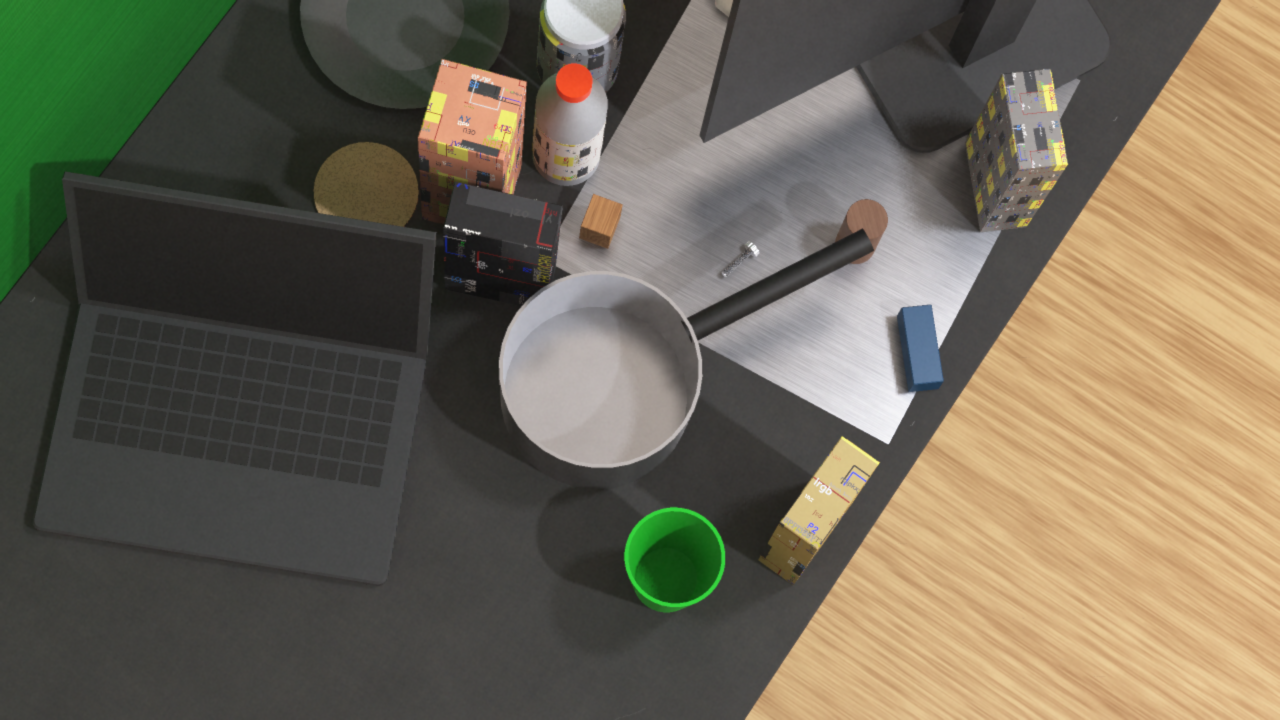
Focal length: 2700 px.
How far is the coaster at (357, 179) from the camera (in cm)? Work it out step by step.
Physical span ≈ 8.9 cm
Opposite edges: (317, 173), (417, 189)
Span in pixels = √((417 - 317)² + (189 - 173)²) = 101 px
Depth = focal length · physical span / span in pixels = 2700 · 8.9 / 101 = 237.9 cm
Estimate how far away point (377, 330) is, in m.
2.302
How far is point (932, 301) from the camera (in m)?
2.387
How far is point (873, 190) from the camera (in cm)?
241.1
